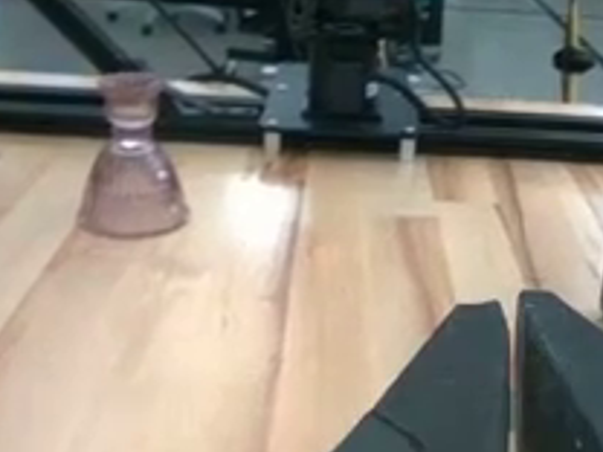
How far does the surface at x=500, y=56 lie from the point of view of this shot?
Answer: 283.6 centimetres.
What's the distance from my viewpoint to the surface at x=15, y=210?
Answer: 62.0 centimetres.
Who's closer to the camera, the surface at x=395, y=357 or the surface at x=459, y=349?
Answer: The surface at x=459, y=349.
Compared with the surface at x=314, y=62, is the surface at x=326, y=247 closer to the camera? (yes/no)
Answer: Yes.
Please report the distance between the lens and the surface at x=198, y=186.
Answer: 66.3 centimetres.
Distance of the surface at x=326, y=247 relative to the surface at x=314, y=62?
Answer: 21.2 centimetres.
